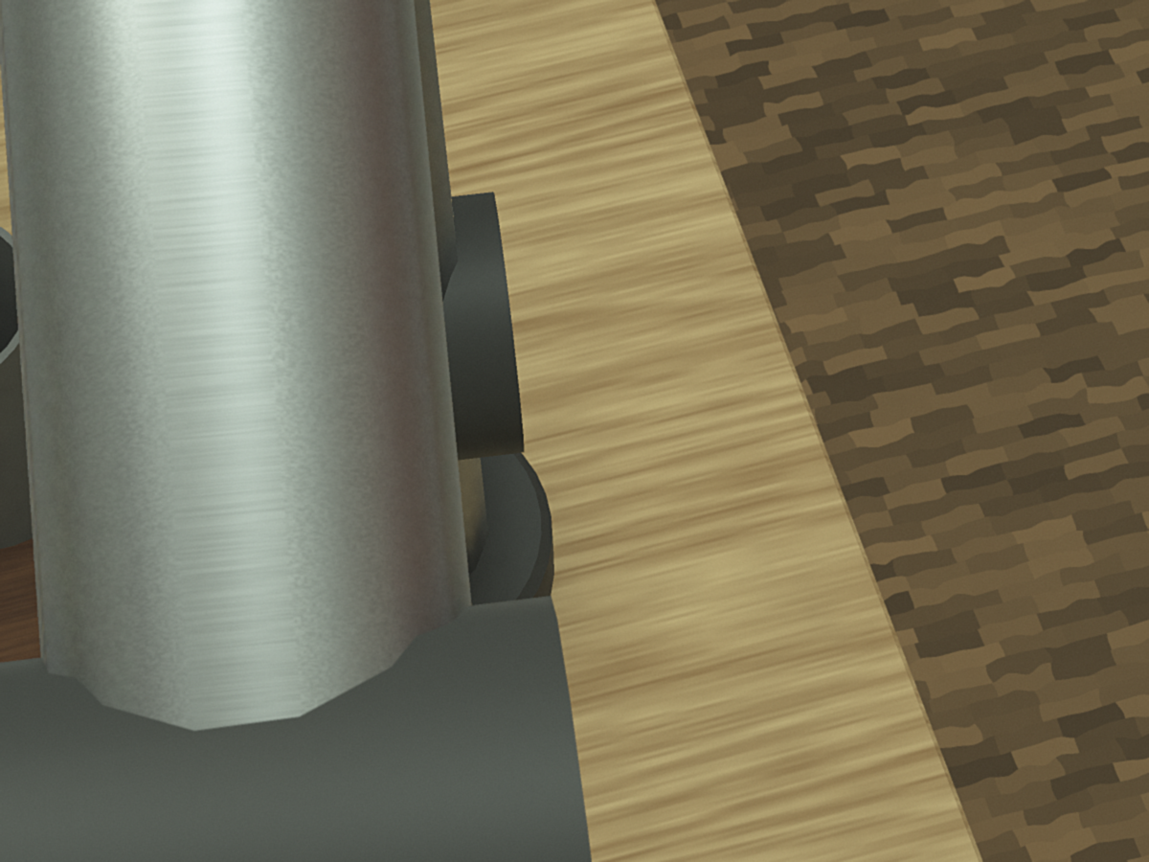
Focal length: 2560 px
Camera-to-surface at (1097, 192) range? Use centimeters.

210.2cm.

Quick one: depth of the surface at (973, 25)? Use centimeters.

219.7cm.

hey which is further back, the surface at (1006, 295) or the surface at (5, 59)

The surface at (1006, 295).

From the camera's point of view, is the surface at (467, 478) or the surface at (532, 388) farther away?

The surface at (532, 388).

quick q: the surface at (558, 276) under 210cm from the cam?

Yes.

